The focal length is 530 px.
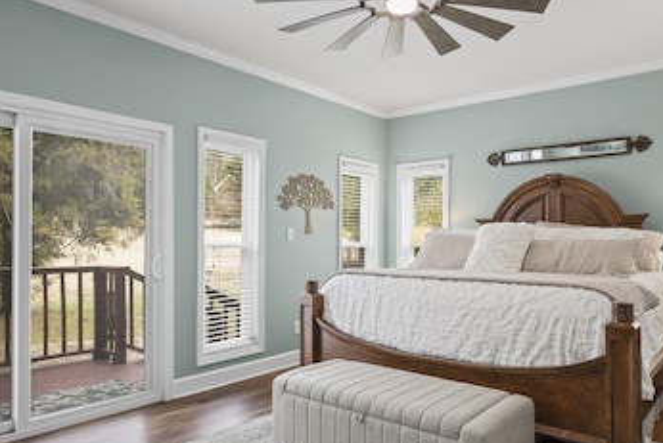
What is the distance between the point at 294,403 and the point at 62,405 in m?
1.86

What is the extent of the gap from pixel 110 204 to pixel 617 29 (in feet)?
12.6

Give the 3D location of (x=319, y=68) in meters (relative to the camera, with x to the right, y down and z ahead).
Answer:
(-0.09, -1.34, 4.70)

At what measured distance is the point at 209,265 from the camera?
4.41m

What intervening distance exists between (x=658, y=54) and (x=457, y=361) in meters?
3.22

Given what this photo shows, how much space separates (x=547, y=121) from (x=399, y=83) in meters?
1.47

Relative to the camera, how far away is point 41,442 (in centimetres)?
323

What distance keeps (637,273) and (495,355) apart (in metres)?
1.69

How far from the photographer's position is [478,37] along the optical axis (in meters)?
3.91

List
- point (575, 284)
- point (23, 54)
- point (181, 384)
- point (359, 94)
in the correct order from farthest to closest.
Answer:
1. point (359, 94)
2. point (181, 384)
3. point (23, 54)
4. point (575, 284)

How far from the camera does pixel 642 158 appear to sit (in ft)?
14.5

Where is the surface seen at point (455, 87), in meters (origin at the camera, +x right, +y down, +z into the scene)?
(1.25, -1.32, 5.20)

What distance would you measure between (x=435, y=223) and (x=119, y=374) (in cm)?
349

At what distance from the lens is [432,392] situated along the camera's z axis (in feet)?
7.71

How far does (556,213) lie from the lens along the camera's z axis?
4.72m

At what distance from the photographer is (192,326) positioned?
4.18m

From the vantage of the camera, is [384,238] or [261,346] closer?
[261,346]

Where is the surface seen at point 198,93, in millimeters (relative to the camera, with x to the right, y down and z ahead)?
(-1030, -1006, 4278)

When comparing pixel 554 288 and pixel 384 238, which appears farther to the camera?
pixel 384 238

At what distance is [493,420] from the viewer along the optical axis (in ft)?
6.74

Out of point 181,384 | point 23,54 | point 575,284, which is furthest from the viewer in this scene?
point 181,384

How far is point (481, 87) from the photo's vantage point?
5.20 metres

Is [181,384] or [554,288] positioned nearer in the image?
[554,288]
